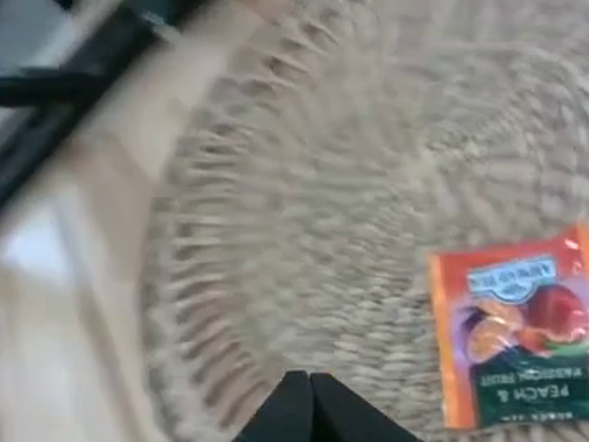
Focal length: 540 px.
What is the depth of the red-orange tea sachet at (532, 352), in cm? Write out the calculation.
Real span ≈ 7.2 cm
Edges: (521, 243), (540, 421)
Span in the image = √((540 − 521)² + (421 − 243)²) = 179 px
Distance = focal length × real span / span in the image = 540 × 7.2 / 179 = 21.7 cm
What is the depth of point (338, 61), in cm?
32.7
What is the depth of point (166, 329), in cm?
32.3
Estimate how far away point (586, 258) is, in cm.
20.8
